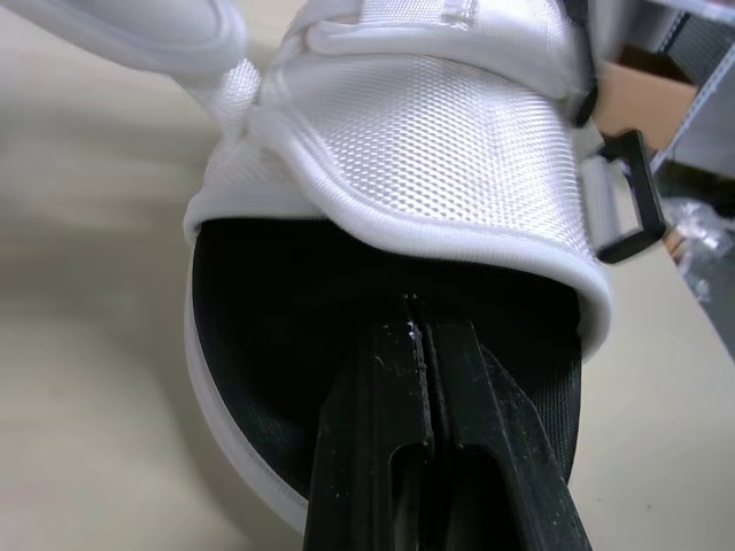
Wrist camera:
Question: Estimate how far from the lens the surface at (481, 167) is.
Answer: It's 8.6 cm away.

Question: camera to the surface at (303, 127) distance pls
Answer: Somewhere near 8.8 cm.

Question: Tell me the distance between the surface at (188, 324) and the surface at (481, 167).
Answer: It comes to 7.3 cm.

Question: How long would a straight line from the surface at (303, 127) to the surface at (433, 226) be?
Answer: Just about 3.4 cm.

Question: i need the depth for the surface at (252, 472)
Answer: The surface at (252, 472) sits about 8.7 cm away.

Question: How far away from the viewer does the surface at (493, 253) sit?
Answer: 7.7 cm.

